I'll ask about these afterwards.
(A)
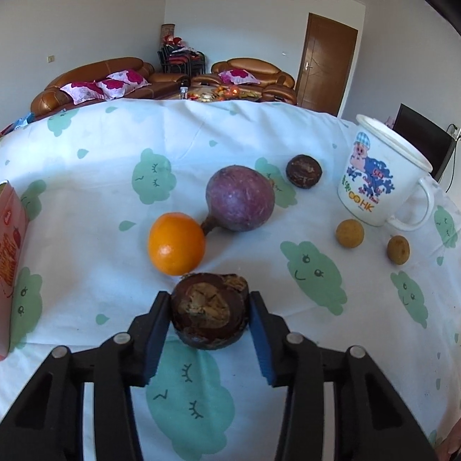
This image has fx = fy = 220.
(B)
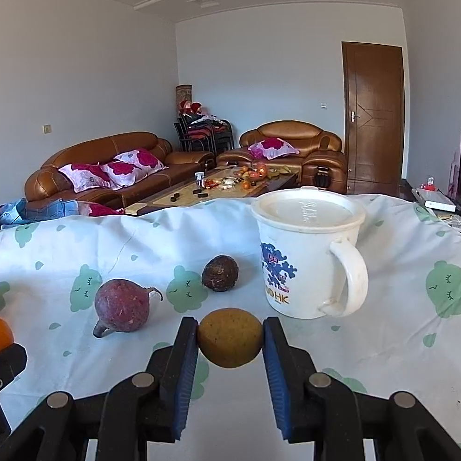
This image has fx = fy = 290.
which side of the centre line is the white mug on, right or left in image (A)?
Right.
